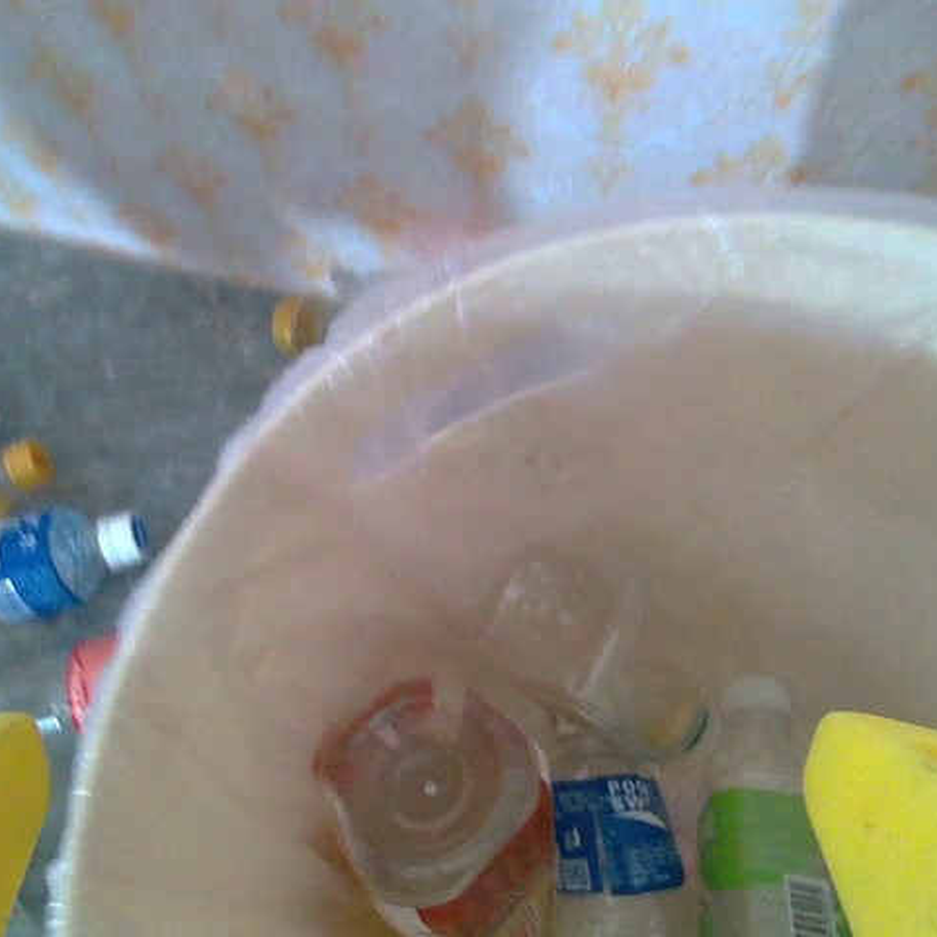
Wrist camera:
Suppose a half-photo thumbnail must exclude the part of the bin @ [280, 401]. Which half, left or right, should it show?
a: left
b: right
b
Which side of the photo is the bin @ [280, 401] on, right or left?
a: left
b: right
a
